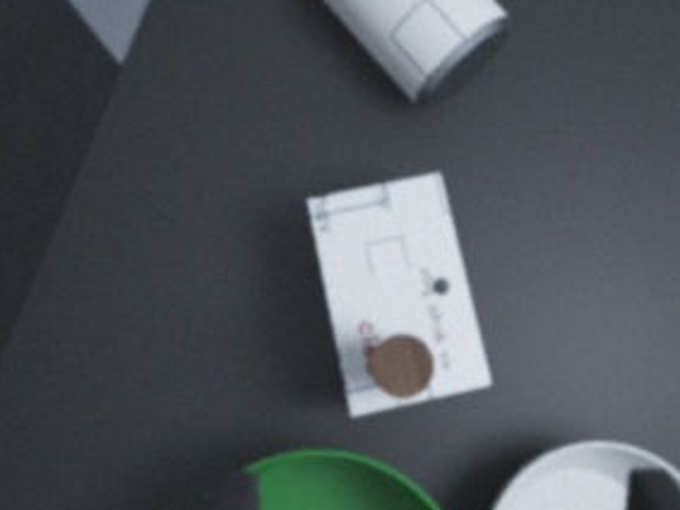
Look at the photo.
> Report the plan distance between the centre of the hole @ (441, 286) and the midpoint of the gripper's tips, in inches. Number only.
2.4
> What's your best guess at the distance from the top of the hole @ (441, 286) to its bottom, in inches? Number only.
0.7
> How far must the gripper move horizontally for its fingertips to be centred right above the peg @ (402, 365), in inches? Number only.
0.8
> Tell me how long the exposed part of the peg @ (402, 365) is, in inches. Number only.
1.8
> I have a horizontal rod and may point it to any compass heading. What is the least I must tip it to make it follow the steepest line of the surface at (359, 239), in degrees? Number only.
0
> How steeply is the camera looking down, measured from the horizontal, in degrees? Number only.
81
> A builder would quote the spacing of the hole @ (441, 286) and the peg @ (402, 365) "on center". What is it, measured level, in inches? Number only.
1.6
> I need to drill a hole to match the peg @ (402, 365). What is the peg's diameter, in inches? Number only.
1.0
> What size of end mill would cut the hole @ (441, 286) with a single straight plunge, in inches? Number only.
0.3
